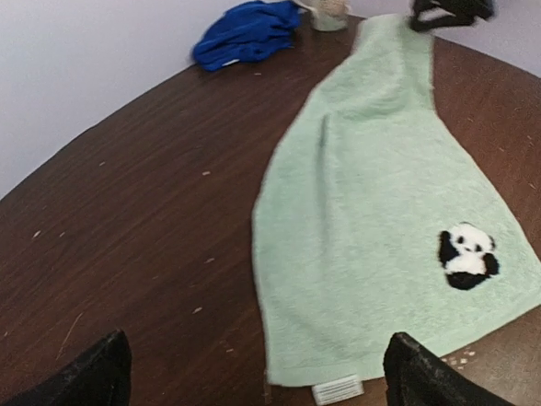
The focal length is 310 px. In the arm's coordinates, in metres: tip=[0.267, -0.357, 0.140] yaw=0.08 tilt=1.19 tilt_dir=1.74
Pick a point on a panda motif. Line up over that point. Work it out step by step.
Panda motif: at (466, 249)
Where the gripper would land: (293, 394)
Offset right in the picture ≈ 0.154 m
Offset up in the picture ≈ 0.092 m
Picture right, in the arm's axes = (cos(yaw), sin(yaw)) = (cos(0.08), sin(0.08)) = (0.997, 0.080)
Picture up, in the arm's axes = (-sin(yaw), cos(yaw)) = (-0.080, 0.997)
Move = offset right × picture right + offset up × picture up = 0.154 × (0.997, 0.080) + 0.092 × (-0.080, 0.997) = (0.146, 0.104) m
Target = tip + move = (0.267, -0.357) + (0.146, 0.104) = (0.413, -0.253) m
Length of the move = √(0.146² + 0.104²) = 0.179 m
Already lined up (within 0.02 m)? 0.179 ≥ 0.02, so no
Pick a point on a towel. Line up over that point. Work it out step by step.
Towel: at (385, 235)
Where the gripper would land: (293, 394)
Offset right in the picture ≈ 0.086 m
Offset up in the picture ≈ 0.120 m
Picture right, in the arm's axes = (cos(yaw), sin(yaw)) = (cos(0.08), sin(0.08)) = (0.997, 0.080)
Picture up, in the arm's axes = (-sin(yaw), cos(yaw)) = (-0.080, 0.997)
Move = offset right × picture right + offset up × picture up = 0.086 × (0.997, 0.080) + 0.120 × (-0.080, 0.997) = (0.076, 0.127) m
Target = tip + move = (0.267, -0.357) + (0.076, 0.127) = (0.343, -0.230) m
Length of the move = √(0.076² + 0.127²) = 0.148 m
Already lined up (within 0.02 m)? 0.148 ≥ 0.02, so no
